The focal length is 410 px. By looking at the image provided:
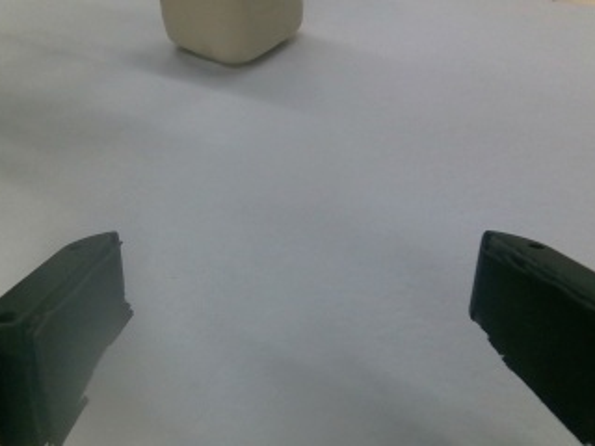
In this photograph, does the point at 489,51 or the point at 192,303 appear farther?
the point at 489,51

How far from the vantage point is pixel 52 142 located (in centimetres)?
21.6

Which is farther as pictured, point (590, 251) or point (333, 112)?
point (333, 112)

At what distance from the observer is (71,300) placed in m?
0.07

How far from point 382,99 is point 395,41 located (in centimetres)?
7.7

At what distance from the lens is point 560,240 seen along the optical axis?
172 millimetres

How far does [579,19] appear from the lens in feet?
1.02

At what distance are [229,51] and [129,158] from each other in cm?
10.2

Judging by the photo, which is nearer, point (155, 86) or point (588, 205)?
point (588, 205)

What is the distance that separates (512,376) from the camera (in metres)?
0.14

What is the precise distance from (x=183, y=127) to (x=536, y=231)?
7.09 inches

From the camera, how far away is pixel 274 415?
125 mm

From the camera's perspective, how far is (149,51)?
0.945ft

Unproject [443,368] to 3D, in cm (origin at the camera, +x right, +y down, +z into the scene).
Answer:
(4.7, 4.8, 13.6)

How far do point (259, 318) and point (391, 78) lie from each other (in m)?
0.18

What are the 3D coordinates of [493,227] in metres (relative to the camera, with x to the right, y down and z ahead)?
(0.082, 0.002, 0.177)

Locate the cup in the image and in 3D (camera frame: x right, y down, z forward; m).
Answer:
(233,28), at (-0.040, -0.119, 0.244)

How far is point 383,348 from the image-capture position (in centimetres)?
14.0
